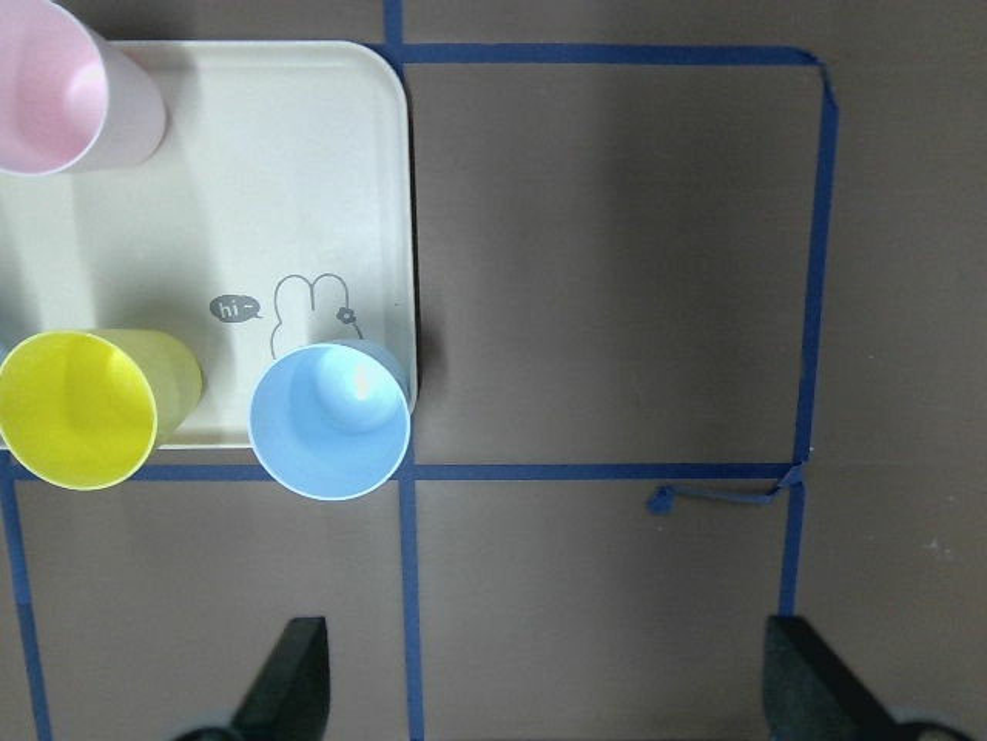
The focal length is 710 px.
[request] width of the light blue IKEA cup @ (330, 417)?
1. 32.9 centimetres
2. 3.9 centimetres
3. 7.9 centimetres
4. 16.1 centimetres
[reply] 3.
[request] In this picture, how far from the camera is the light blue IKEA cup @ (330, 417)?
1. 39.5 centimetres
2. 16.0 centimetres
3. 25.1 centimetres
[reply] 1.
